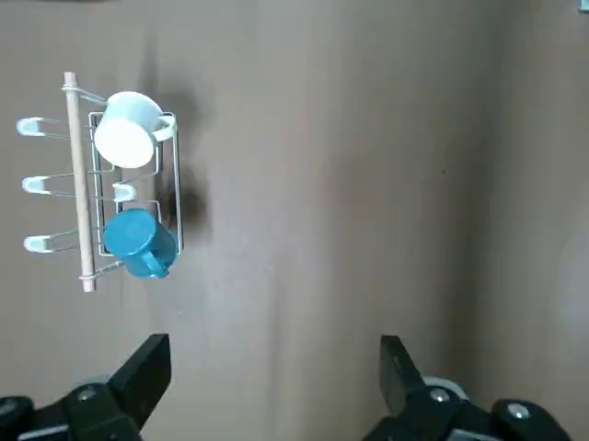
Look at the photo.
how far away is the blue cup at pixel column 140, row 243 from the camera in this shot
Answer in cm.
around 42.4 cm

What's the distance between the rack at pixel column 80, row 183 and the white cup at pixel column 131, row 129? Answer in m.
around 0.084 m

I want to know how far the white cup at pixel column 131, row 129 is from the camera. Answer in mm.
around 405 mm

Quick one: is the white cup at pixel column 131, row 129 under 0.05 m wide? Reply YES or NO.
NO

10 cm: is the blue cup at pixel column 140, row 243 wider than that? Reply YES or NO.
NO

